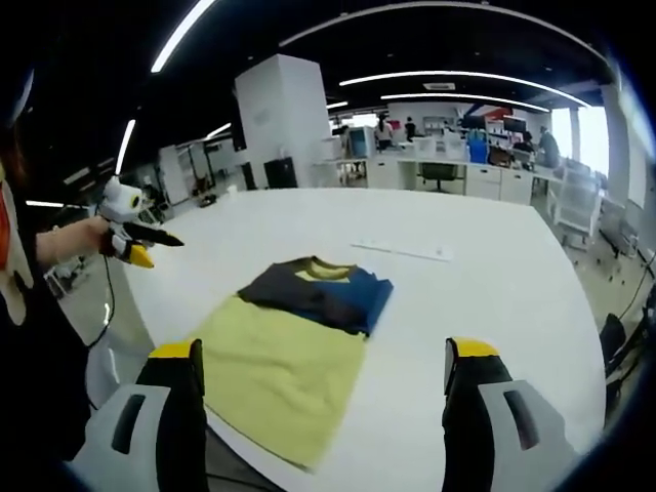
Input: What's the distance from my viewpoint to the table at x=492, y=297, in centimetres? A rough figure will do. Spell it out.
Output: thirty-four centimetres
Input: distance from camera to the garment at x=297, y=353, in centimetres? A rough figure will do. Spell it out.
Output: thirty-three centimetres
